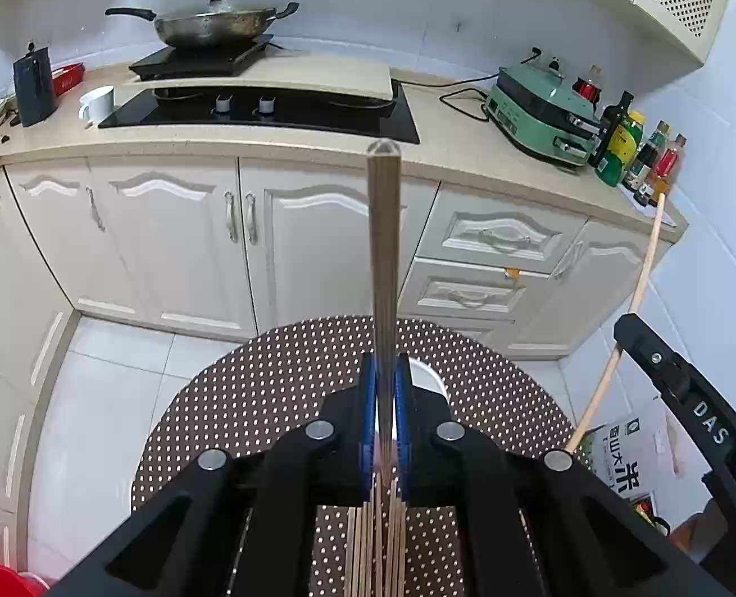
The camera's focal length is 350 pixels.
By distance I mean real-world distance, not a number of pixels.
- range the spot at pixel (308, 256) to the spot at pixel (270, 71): 44.7 centimetres
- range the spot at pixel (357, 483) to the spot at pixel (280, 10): 118.3 centimetres
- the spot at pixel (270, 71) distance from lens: 63.0 centimetres
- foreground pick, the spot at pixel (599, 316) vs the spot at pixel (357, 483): The spot at pixel (357, 483)
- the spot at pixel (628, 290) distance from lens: 94.4 centimetres
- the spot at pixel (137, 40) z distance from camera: 75.6 centimetres
